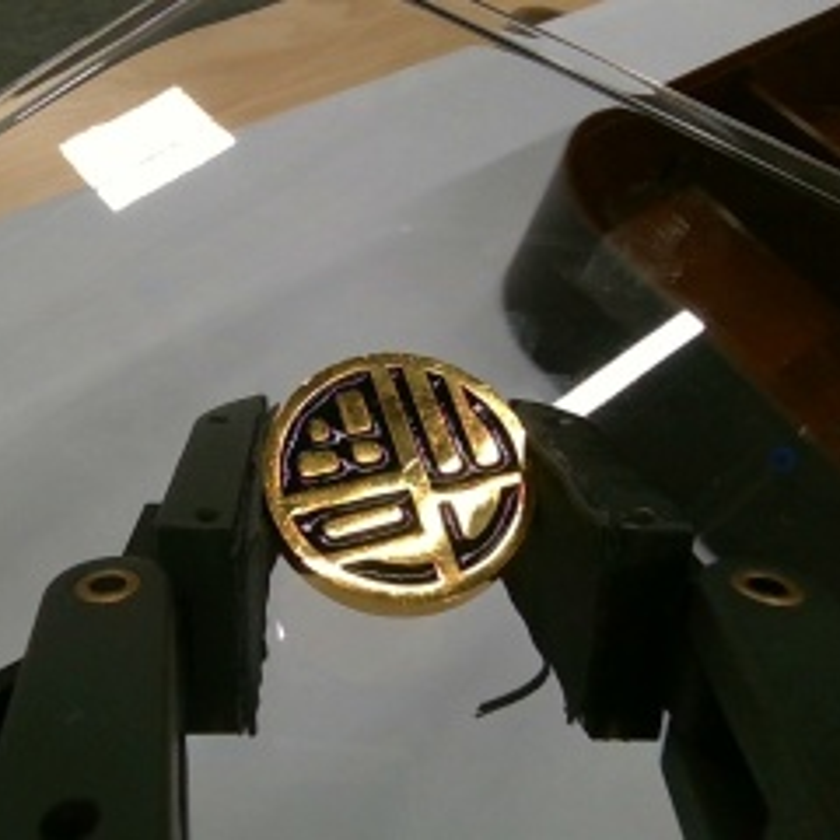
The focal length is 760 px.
> How far away from the viewer does the gold knob sit?
approximately 8.7cm
> To pick up the gold knob, how wide is it across?
approximately 3.0cm
